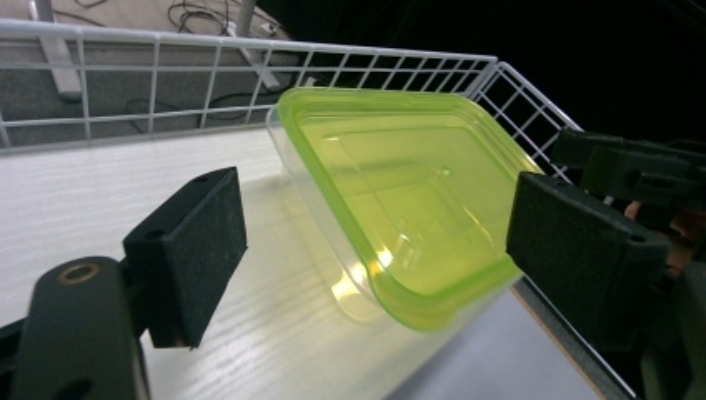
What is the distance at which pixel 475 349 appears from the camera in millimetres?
432

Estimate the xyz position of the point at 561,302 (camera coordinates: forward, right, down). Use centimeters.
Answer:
(9.0, 5.2, 2.5)

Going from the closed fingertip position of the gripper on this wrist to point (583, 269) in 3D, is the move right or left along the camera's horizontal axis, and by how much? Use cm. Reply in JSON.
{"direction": "right", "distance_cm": 4.8}

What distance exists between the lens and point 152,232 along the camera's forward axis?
0.073m

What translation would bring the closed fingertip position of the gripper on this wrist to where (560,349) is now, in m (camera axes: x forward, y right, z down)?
(0.396, 0.286, 0.214)

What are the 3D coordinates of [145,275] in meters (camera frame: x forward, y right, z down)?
(0.073, -0.042, 0.015)

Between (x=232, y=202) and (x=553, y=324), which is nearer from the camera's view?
(x=232, y=202)

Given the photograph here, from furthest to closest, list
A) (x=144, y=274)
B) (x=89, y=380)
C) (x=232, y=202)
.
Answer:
(x=232, y=202), (x=144, y=274), (x=89, y=380)

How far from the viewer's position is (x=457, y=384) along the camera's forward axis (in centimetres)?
39.3

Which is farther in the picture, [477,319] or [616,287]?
[477,319]

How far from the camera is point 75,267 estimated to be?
6.9 cm

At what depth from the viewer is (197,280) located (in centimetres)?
8.2

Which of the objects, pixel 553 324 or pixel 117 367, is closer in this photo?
pixel 117 367

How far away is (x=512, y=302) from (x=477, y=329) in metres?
0.095

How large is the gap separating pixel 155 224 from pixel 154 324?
0.022 m

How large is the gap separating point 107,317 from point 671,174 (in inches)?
10.42

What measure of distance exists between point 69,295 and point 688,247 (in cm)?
28.7

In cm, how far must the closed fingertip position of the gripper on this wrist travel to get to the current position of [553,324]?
55.2

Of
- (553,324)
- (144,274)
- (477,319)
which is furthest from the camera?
(553,324)

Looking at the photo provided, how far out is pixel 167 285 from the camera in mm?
73

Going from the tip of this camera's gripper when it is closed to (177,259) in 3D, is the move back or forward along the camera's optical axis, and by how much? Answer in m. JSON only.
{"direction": "back", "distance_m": 0.035}

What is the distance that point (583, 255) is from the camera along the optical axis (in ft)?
0.267

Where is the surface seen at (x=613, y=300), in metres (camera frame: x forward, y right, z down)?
(0.075, 0.054, 0.021)

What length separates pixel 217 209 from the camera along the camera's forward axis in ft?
0.300

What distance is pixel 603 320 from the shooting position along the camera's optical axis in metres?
0.077

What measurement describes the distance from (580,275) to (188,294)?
0.088m
